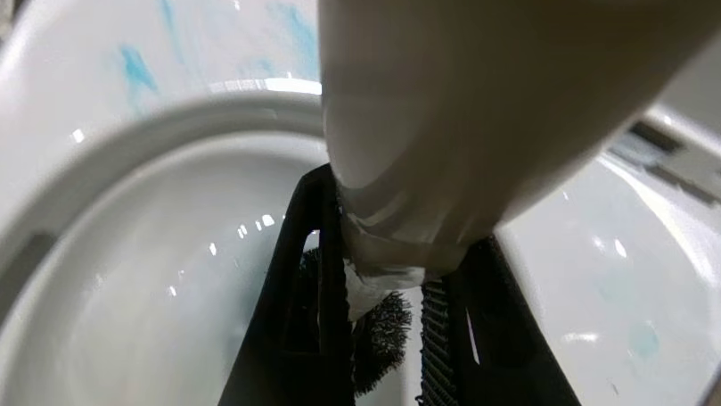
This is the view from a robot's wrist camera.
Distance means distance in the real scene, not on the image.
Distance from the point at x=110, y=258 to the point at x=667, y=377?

~31.9cm.

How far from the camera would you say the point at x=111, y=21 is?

~28.1cm.

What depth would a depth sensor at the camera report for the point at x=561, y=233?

~29.2cm.

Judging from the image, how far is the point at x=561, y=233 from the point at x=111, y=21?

~24.6cm.

